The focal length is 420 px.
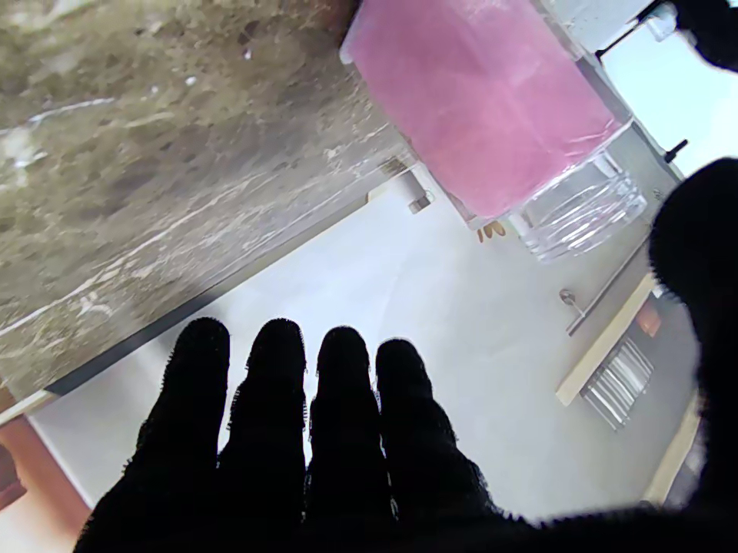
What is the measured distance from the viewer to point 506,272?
0.752m

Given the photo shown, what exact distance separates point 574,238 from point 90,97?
17.3 cm

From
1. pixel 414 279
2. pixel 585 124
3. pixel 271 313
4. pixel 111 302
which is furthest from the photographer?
pixel 414 279

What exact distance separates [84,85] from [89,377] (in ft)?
1.423

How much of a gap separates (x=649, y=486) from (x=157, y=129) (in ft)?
2.805

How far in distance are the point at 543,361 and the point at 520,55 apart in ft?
2.108

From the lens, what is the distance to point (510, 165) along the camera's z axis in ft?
0.524

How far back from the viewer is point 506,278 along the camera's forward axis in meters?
0.748

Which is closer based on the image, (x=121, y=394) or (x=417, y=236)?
(x=121, y=394)

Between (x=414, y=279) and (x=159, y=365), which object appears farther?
(x=414, y=279)

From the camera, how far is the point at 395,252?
67.8 centimetres

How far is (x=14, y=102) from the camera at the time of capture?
10.9 cm

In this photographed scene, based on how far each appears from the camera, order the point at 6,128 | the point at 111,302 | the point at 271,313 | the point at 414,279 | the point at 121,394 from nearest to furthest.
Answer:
the point at 6,128 → the point at 111,302 → the point at 121,394 → the point at 271,313 → the point at 414,279

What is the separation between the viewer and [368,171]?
0.455m

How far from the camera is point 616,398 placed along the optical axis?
74.9cm

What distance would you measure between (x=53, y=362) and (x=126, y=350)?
0.518 ft

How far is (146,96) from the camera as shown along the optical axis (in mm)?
140

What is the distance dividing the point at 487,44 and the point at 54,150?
0.503 ft

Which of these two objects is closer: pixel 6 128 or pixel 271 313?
pixel 6 128

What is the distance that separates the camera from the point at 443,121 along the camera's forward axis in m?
0.171

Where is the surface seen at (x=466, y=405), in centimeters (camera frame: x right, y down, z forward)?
(14.3, 19.1, 62.7)

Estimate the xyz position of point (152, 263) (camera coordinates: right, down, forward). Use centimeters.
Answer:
(-14.5, -0.9, 27.6)

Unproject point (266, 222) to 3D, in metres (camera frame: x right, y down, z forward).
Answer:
(-0.091, -0.048, 0.369)
